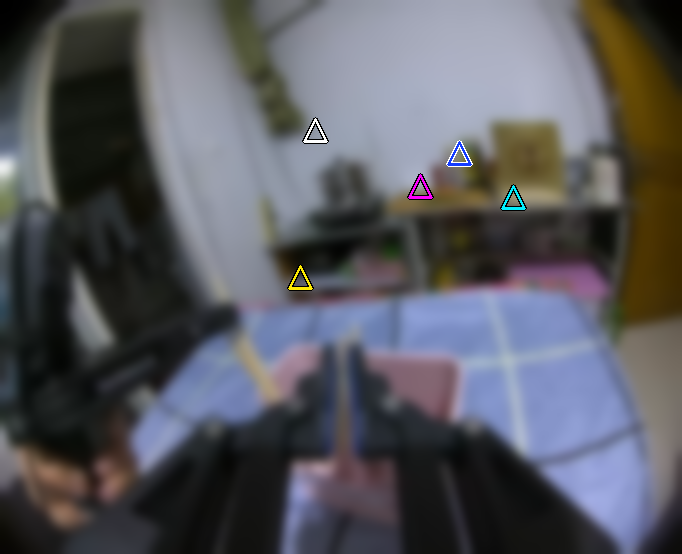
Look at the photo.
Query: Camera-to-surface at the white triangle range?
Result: 4.5 feet.
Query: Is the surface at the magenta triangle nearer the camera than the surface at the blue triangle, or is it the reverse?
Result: The surface at the blue triangle.
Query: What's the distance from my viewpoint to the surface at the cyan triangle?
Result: 2.6 feet.
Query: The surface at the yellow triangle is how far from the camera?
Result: 4.8 feet.
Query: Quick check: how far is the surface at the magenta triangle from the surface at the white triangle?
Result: 2.3 feet.
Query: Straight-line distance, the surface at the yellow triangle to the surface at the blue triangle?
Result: 3.6 feet.
